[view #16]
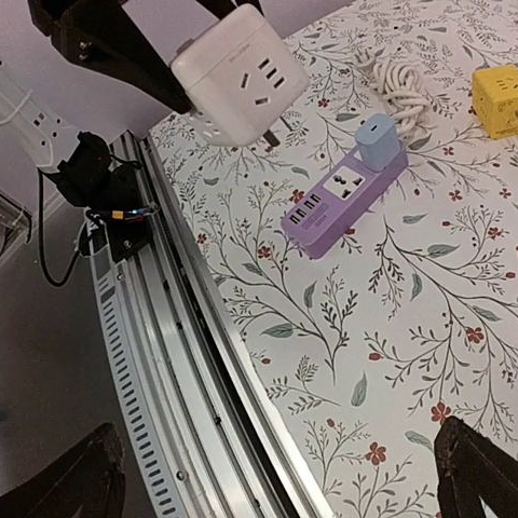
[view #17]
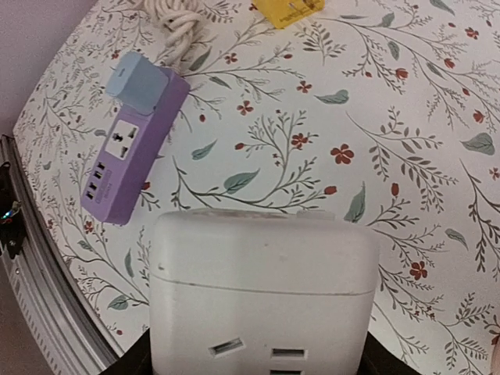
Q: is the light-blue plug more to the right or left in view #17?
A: Left
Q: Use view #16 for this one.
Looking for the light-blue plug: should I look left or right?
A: Right
